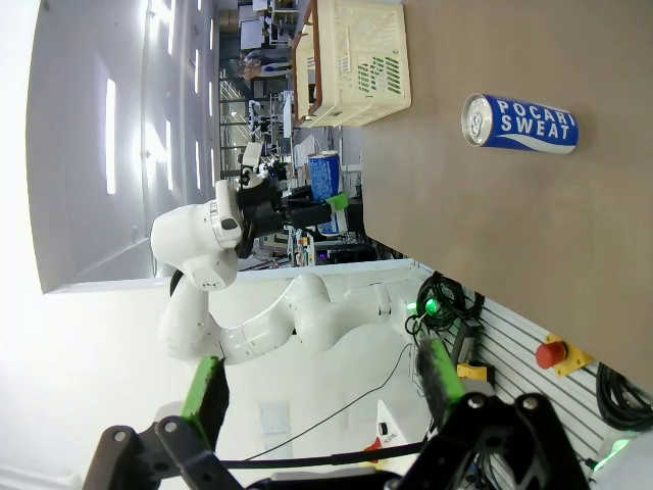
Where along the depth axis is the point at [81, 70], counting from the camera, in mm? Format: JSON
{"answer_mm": 2169}
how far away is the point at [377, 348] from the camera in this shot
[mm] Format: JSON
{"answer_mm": 2195}
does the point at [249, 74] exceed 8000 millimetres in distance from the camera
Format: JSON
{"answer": false}
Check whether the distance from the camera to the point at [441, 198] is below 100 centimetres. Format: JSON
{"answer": true}
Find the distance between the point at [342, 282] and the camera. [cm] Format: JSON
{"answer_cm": 204.5}
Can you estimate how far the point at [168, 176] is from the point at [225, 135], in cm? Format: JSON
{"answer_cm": 202.7}
